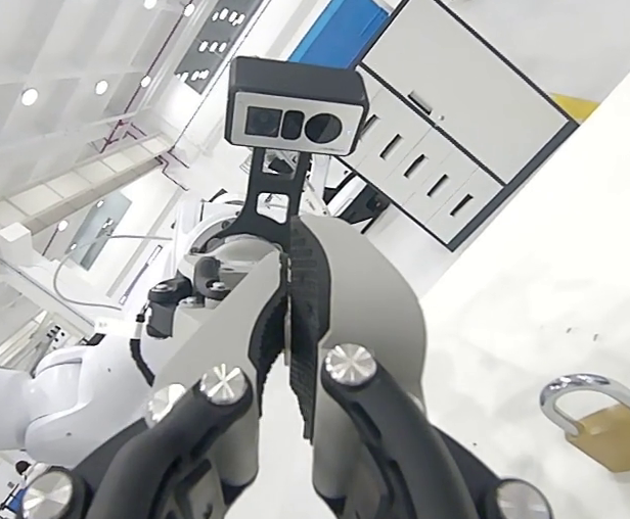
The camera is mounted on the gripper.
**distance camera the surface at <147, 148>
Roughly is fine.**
234 inches

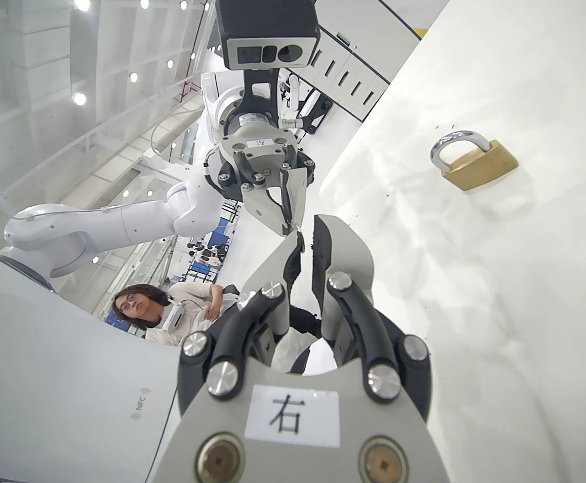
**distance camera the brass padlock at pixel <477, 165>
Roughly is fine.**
6 inches

